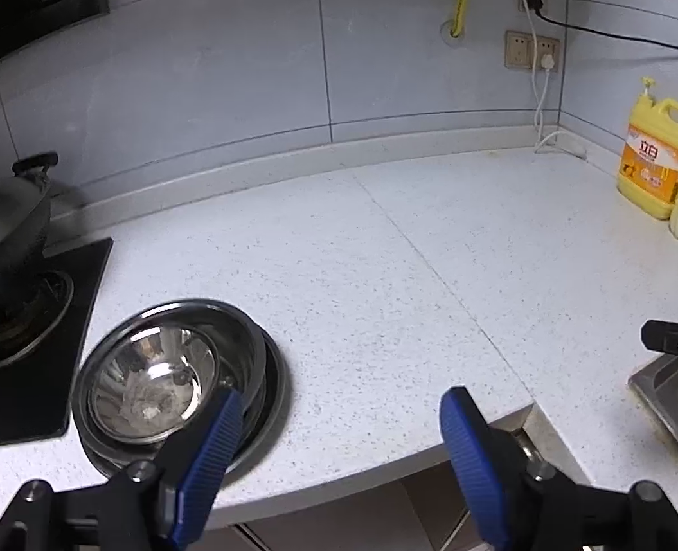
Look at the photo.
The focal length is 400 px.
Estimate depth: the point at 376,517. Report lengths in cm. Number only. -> 40.1
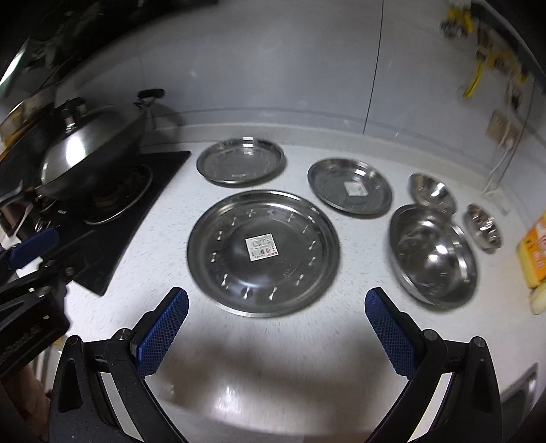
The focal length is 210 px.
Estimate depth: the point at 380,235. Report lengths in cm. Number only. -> 29.3
